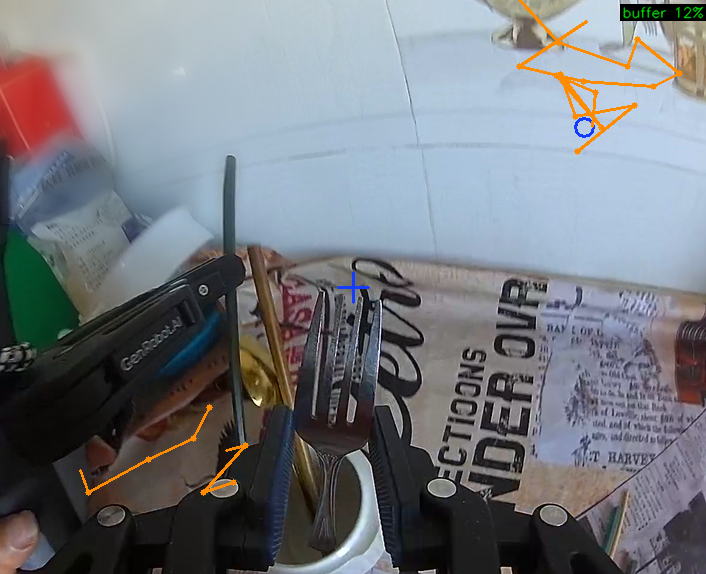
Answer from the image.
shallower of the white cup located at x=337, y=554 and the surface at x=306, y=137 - The white cup located at x=337, y=554.
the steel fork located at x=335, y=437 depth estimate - 11.2 cm.
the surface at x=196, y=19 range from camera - 25.4 cm.
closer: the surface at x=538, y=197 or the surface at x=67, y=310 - The surface at x=538, y=197.
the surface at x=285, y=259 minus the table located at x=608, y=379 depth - 13.6 cm.
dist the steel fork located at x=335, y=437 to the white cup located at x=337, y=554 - 9.3 cm.
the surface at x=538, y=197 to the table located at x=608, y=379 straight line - 17.6 cm.
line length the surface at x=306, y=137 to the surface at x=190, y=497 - 31.6 cm.
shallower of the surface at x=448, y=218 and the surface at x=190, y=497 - The surface at x=190, y=497.
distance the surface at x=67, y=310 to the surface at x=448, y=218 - 44.5 cm.
